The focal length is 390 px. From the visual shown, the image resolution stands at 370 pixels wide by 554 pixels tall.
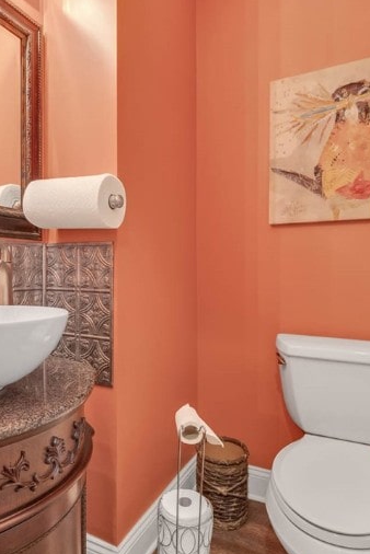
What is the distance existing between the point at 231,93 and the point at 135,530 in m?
1.85

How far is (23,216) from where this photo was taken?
4.20 feet

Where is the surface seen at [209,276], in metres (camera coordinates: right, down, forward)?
(0.11, 0.00, 1.88)

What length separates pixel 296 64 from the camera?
168 centimetres

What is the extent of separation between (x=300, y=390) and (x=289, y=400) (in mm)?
68

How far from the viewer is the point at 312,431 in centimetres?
151

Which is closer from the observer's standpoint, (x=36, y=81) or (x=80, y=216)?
(x=80, y=216)

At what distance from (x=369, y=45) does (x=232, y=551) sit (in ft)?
6.67

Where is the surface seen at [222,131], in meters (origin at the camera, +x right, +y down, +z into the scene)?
(0.17, -0.69, 1.83)

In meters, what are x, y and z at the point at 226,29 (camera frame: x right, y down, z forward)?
(0.19, -1.16, 1.81)

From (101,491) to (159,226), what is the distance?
97 cm

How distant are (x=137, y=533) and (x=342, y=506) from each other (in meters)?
0.73

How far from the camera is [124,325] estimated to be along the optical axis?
1.29 meters

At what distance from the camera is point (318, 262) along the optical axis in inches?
66.2

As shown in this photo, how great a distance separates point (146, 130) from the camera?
142 cm

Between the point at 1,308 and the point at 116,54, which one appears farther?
the point at 116,54

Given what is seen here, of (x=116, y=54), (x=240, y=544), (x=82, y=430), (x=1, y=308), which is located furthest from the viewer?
(x=240, y=544)

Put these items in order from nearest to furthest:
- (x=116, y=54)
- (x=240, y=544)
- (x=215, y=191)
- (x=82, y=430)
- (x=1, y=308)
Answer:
(x=82, y=430) → (x=1, y=308) → (x=116, y=54) → (x=240, y=544) → (x=215, y=191)

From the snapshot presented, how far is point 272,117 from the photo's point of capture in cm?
172

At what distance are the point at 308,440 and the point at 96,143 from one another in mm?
1270

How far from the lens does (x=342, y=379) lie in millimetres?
1451

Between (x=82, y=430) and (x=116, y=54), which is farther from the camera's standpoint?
(x=116, y=54)

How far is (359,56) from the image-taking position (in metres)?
1.59
